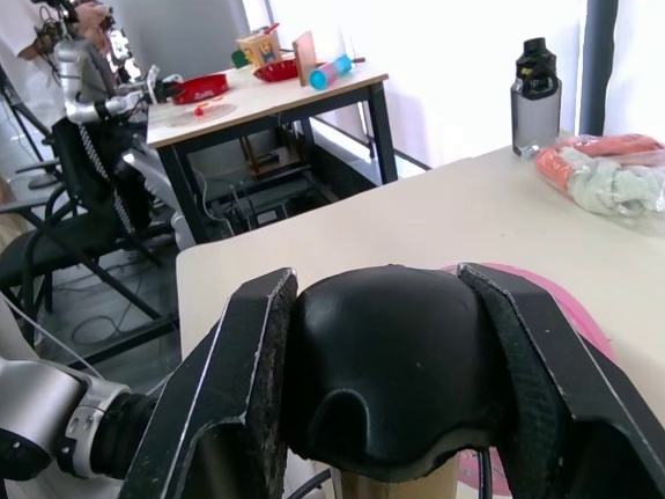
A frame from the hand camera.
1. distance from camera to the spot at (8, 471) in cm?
~32.4 centimeters
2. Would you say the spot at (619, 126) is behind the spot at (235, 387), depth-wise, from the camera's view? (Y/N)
Y
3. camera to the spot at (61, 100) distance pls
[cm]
~165.4 centimeters
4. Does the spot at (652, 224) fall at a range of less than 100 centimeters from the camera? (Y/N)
Y
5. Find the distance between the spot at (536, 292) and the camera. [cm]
~7.6 centimeters
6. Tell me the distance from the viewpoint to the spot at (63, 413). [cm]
~33.9 centimeters
